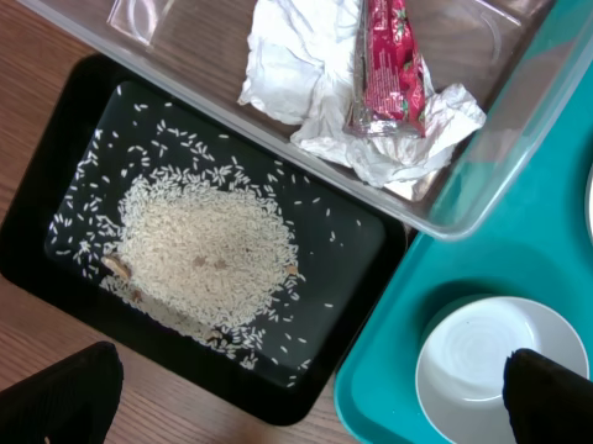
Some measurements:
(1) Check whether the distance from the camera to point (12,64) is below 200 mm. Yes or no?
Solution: no
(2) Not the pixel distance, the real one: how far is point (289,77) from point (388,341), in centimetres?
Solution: around 22.3 cm
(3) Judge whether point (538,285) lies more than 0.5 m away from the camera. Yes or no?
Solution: no
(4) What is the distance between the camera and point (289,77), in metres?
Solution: around 0.297 m
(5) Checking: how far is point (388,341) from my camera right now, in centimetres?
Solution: around 32.6 cm
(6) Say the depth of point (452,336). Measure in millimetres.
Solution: around 318 mm
